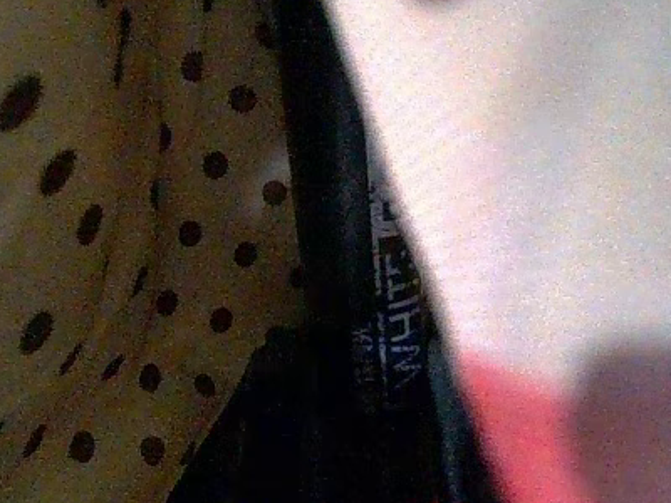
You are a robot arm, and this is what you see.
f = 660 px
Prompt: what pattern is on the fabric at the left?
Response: Dark polka dots on a tan or yellowish background.

Prompt: Report the depth value at the spot at pixel (235,203).
Response: 106 mm.

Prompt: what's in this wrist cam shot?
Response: A dim close-up of tan polka-dot fabric on the left, dark material with some printed lettering in the middle, and a blurry pale object with a red area on the right.

Prompt: If I'm looking through this camera, how far away is the point at (378,435)?
Response: 92 mm.

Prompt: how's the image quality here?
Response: It's grainy, with a dark left and middle and a bright, out-of-focus right side.

Prompt: Is distance camera to the spot at pixel (245,431) smaller than 200 mm? (yes/no)
Response: Yes.

Prompt: how far is it the point at (378,435) to the spot at pixel (613,168)
Response: 58 mm.

